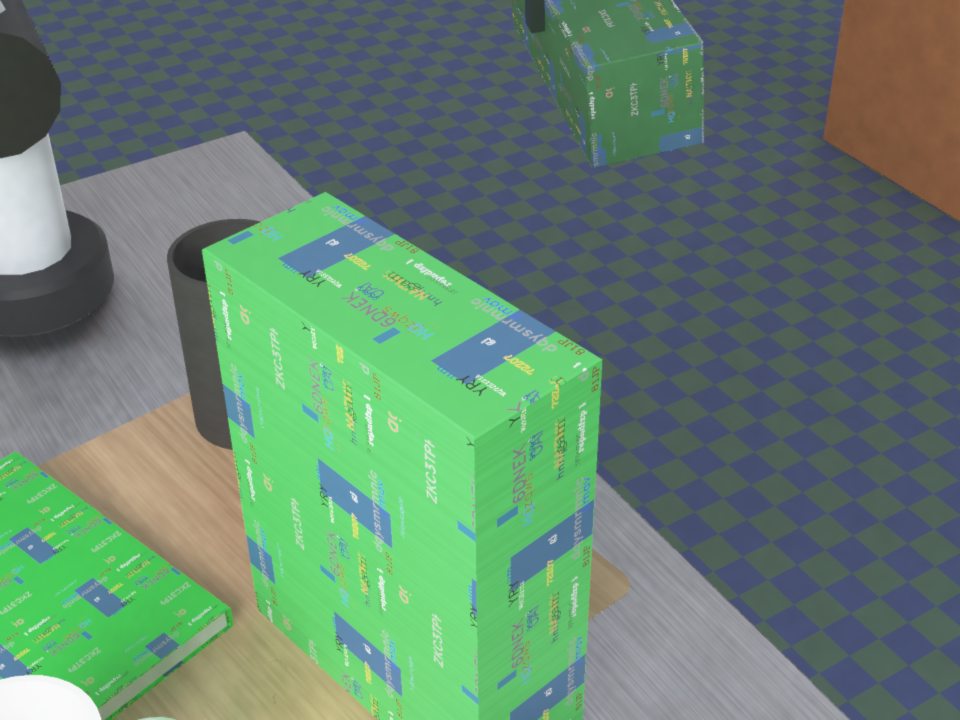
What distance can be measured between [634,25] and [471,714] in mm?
513

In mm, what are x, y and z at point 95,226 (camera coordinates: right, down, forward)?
(-252, -88, 943)

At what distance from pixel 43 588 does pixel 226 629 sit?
0.311ft

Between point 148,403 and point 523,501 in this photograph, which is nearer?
point 523,501

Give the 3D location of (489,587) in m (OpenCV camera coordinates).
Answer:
(0.004, 0.087, 0.548)

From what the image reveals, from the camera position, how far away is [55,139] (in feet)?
9.526

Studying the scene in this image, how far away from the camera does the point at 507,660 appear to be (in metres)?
0.584

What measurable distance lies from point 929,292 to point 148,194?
1.740 meters

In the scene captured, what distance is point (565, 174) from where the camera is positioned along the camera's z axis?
277.7 cm

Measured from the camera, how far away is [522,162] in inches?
110.80

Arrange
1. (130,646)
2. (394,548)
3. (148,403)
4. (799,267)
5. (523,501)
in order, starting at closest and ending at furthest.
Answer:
1. (523,501)
2. (394,548)
3. (130,646)
4. (148,403)
5. (799,267)

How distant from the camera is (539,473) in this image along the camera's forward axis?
1.757 feet

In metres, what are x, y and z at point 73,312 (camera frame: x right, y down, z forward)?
(-0.257, -0.030, 0.909)

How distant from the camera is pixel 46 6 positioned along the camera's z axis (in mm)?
3406

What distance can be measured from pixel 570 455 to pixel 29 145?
44.9 centimetres

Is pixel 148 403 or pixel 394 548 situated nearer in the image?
pixel 394 548

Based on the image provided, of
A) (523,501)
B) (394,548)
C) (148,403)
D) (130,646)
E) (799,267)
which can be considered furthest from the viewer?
(799,267)

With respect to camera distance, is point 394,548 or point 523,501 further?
point 394,548

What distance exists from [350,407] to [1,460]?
325 millimetres

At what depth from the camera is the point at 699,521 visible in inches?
79.85

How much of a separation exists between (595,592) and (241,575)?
183mm

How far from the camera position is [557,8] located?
3.171ft

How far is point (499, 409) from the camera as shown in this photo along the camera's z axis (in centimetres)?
50.7
